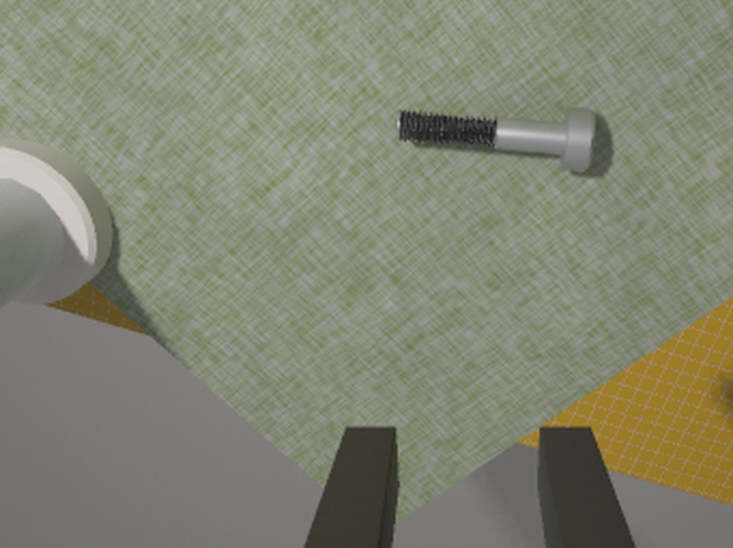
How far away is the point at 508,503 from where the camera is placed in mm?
1538

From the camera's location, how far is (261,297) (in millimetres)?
411

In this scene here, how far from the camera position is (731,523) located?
146.3cm

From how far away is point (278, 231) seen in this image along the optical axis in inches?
15.42

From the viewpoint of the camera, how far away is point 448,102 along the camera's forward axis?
1.136 ft

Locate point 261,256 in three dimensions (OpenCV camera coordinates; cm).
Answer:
(-5.7, -1.0, 40.0)

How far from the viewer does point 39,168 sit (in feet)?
1.241

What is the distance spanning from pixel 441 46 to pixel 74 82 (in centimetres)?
19.0

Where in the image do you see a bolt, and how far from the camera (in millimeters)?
(510, 134), 325 millimeters

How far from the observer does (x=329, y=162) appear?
37.0cm

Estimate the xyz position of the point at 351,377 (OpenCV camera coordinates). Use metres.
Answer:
(-0.008, 0.060, 0.423)

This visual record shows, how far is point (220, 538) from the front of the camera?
1.714 meters
